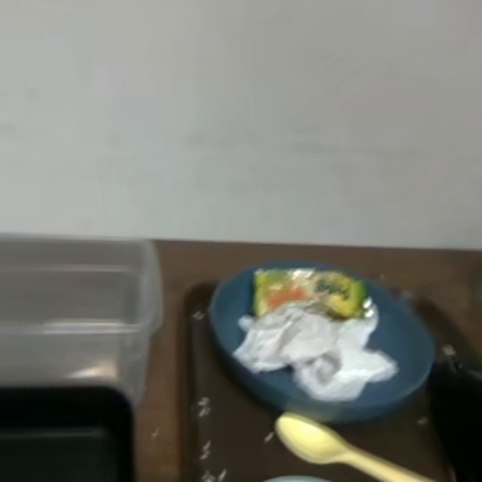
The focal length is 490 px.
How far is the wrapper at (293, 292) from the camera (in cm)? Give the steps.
Physical size: about 11.7 cm
Opposite edges: (253, 291), (365, 294)
Size in the image = sqrt((365 - 253)^2 + (294 - 291)^2) = 112 px
Depth = focal length * physical size / size in the image = 490 * 11.7 / 112 = 51.2 cm
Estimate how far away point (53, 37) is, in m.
0.539
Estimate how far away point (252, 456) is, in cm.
37.6
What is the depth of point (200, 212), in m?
0.649
